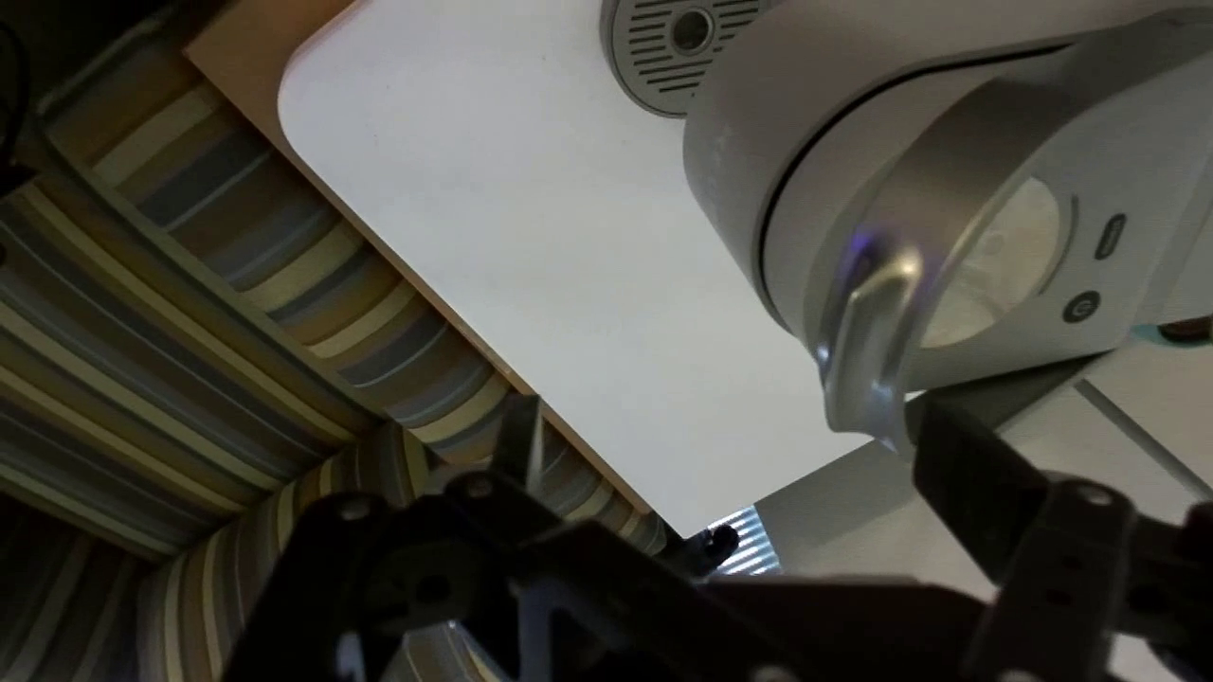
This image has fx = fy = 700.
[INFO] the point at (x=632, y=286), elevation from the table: 0 millimetres
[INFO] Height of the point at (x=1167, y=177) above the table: 319 millimetres
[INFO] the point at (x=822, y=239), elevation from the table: 321 millimetres
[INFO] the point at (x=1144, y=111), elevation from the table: 319 millimetres
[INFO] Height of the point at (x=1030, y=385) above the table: 323 millimetres
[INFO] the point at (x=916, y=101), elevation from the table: 308 millimetres
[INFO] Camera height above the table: 480 millimetres
